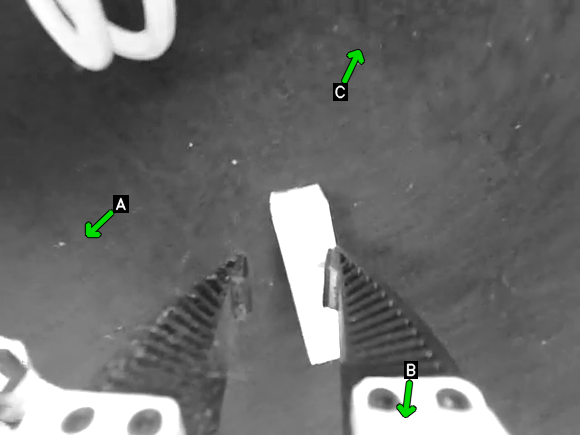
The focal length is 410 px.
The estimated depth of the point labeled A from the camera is 13.8cm.
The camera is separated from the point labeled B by 7.3cm.
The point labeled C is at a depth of 11.4cm.
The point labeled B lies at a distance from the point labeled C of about 9.1cm.
